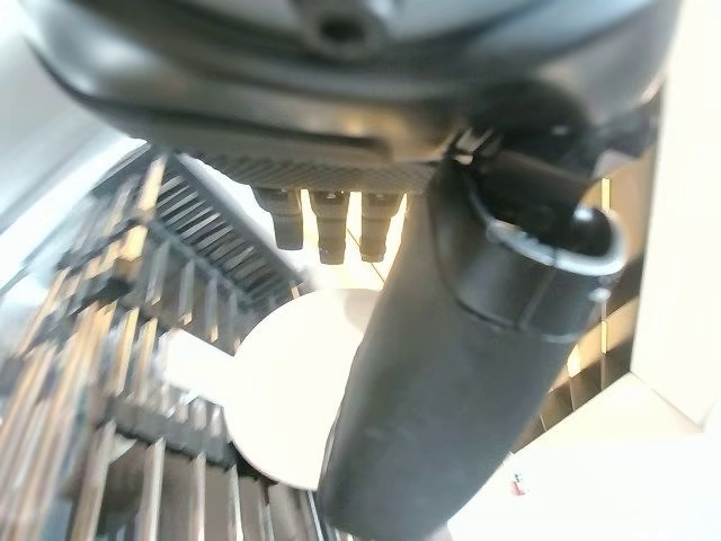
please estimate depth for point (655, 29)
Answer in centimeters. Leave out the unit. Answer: 4.3
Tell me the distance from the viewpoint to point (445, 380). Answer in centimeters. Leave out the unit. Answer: 6.4
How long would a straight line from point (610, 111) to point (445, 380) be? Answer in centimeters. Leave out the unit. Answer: 5.1
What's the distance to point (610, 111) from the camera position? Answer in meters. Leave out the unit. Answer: 0.051
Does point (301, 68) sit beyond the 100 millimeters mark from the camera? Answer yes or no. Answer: no
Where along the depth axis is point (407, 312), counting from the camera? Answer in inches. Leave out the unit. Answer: 2.5
